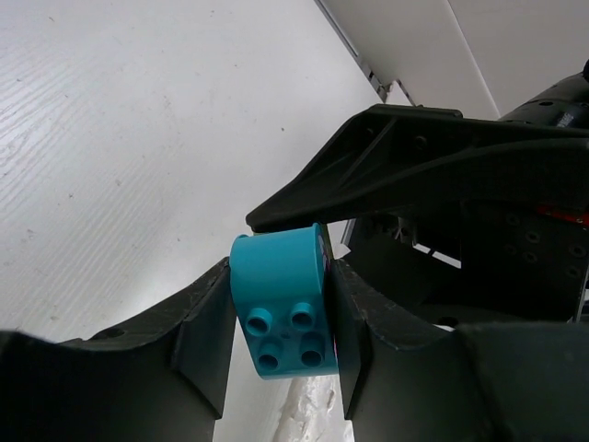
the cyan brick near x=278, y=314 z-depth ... 129 millimeters
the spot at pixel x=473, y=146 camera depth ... 136 millimeters
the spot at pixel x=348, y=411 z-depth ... 100 millimeters
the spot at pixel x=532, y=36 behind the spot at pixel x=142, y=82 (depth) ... 252 millimeters
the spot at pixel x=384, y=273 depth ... 179 millimeters
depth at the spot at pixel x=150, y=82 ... 313 millimeters
